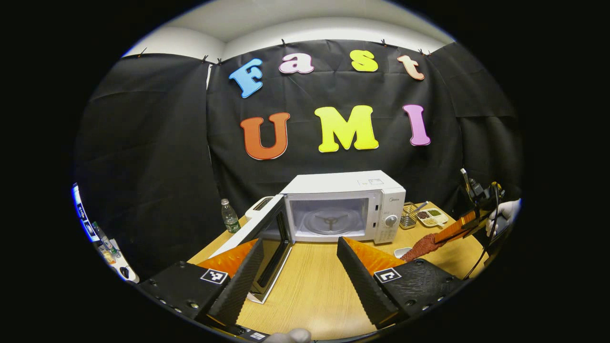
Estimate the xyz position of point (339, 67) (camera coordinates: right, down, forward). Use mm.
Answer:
(219, -755, 707)

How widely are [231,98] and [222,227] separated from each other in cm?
98.9

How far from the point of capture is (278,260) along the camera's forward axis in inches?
15.34

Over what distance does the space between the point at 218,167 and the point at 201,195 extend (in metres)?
0.23

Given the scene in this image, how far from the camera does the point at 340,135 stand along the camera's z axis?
799 millimetres

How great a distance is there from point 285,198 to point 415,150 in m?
0.80

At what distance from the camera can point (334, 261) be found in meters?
0.41

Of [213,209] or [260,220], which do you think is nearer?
[260,220]

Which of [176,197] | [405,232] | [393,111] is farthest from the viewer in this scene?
[393,111]

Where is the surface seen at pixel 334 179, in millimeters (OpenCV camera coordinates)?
(119, 24, 585)

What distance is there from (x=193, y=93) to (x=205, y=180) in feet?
2.16

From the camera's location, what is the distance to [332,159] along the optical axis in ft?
2.71

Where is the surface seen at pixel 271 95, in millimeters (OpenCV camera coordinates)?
(-195, -542, 790)

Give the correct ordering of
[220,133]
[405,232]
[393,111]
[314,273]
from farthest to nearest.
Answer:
[220,133], [393,111], [405,232], [314,273]

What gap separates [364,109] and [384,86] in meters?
0.25

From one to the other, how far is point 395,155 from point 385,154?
63 millimetres

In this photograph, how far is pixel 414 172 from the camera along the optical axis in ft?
2.46

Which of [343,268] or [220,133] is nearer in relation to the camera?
[343,268]

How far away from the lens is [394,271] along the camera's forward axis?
0.209 ft

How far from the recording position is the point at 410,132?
2.316 feet

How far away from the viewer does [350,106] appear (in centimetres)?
76.4

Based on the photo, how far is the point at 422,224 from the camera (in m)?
0.49
